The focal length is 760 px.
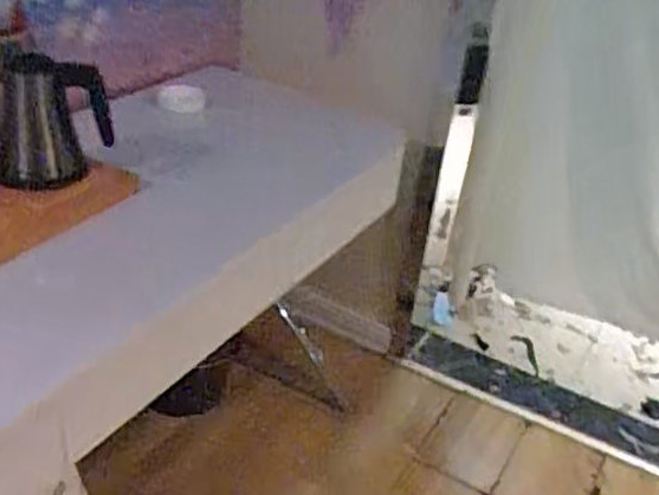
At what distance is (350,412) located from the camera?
2.115 meters

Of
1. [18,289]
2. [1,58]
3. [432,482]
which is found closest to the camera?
[18,289]

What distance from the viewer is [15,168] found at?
53.09 inches

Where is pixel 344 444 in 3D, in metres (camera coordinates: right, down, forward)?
(0.041, 0.529, 2.045)

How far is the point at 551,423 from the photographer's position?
210.3 centimetres

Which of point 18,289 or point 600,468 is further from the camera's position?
point 600,468

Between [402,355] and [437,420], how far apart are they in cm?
31.5

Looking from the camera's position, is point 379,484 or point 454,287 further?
point 454,287

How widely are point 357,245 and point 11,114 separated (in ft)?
3.527

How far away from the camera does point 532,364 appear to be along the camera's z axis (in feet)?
7.776

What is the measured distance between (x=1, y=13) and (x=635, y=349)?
1.984 m

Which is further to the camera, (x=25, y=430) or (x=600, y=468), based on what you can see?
(x=600, y=468)

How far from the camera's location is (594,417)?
2.139 meters

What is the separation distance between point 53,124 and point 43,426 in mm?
502

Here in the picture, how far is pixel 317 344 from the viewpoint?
2.281 meters

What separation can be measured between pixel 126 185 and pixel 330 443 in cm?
107.3

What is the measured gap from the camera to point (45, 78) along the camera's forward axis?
4.172 ft

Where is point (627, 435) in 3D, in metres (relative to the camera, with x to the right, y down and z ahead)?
(0.819, 0.515, 2.104)

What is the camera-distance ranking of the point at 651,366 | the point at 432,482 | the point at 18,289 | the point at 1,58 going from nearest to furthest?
the point at 18,289
the point at 1,58
the point at 432,482
the point at 651,366

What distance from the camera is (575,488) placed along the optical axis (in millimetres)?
1876

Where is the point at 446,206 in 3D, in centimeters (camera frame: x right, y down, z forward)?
(42.3, -14.7, 275.6)

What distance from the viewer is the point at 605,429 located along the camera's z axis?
2.106 m

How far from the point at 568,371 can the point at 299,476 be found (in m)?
0.964
